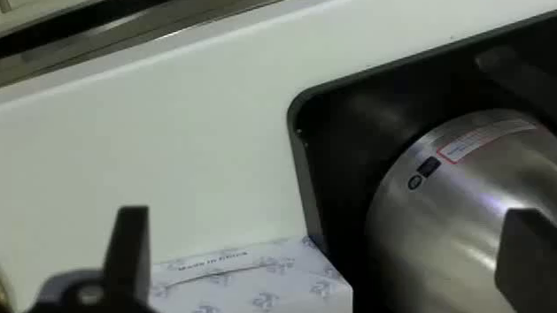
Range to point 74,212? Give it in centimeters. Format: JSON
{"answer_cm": 40}

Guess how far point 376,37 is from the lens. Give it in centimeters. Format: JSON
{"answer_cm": 44}

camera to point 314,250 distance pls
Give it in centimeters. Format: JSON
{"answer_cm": 45}

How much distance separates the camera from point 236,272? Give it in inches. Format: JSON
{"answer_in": 17}

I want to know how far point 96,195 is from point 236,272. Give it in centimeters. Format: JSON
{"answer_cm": 11}

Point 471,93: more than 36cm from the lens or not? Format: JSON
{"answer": true}

